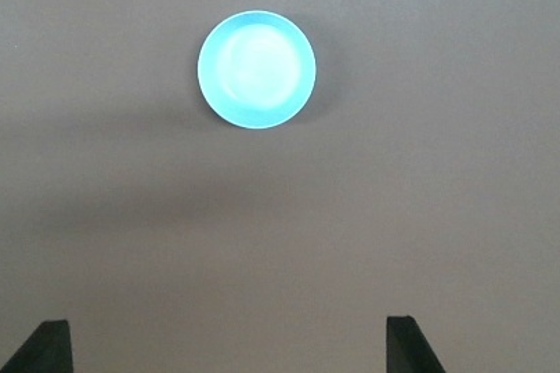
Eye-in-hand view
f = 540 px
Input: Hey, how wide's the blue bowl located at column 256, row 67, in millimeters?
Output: approx. 124 mm
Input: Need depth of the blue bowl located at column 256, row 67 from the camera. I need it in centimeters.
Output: approx. 58.5 cm
